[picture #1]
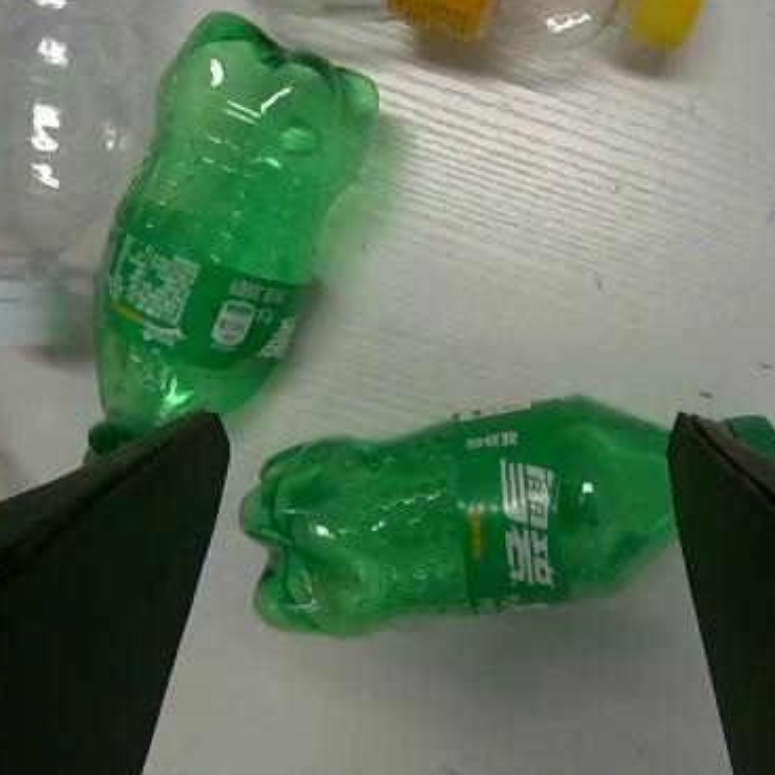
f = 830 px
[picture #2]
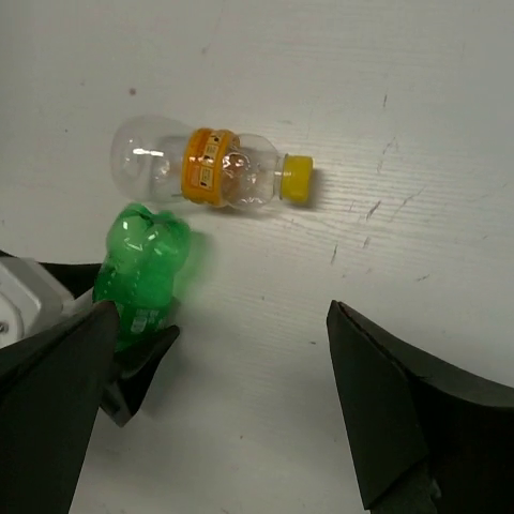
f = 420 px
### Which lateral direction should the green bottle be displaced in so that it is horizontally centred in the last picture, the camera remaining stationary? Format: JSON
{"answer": "right"}

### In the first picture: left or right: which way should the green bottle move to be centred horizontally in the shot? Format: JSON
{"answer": "left"}

